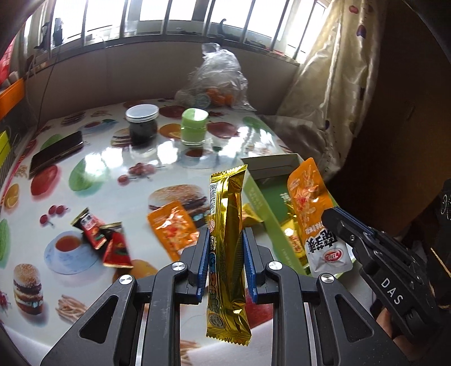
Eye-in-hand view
[request] closest to cam between the long gold snack bar at (227,236) and the white lid at (142,111)?
[reply] the long gold snack bar
[request] Based on this photo, what's the distance between the green jar at (194,127) and the long gold snack bar at (227,236)?
[reply] approximately 26.1 centimetres
[request] What width must the gripper clear to close on the green jar at (194,127)?
[reply] approximately 5.1 centimetres
